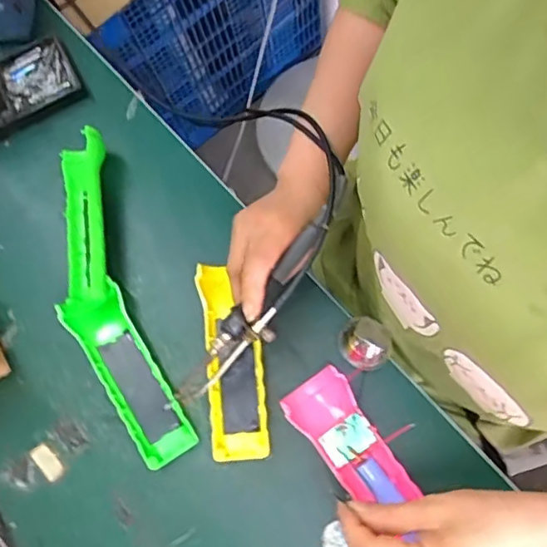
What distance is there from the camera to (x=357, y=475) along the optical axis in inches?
15.49

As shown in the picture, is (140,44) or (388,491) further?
(140,44)

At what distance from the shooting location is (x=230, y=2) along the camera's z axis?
1.029m

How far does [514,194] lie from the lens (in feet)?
0.808

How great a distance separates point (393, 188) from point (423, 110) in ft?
0.147

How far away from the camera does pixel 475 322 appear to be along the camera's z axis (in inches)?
11.00

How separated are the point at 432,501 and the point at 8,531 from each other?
32.5 centimetres

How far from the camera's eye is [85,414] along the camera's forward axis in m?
0.445

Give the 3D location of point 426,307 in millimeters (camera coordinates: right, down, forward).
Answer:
(88, 19, 309)

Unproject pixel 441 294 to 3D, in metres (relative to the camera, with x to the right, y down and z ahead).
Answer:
(0.092, 0.012, 0.293)

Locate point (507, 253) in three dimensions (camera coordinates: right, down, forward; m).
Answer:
(0.111, -0.010, 0.255)

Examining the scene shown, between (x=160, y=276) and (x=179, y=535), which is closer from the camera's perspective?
(x=179, y=535)

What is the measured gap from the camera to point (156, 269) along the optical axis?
478mm

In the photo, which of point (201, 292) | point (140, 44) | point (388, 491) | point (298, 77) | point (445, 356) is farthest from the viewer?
point (298, 77)

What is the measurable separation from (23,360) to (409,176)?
0.360 meters

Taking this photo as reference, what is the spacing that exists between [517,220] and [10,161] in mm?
466

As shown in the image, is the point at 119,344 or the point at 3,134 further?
the point at 3,134

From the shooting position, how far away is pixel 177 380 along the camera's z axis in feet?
1.433

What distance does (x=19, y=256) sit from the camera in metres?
0.492

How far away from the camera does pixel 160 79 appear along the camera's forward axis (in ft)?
3.497

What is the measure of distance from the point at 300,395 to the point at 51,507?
21.6 cm

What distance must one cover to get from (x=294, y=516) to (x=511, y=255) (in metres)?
0.268

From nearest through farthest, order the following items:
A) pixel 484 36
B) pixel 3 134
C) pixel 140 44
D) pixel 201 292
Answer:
pixel 484 36 < pixel 201 292 < pixel 3 134 < pixel 140 44
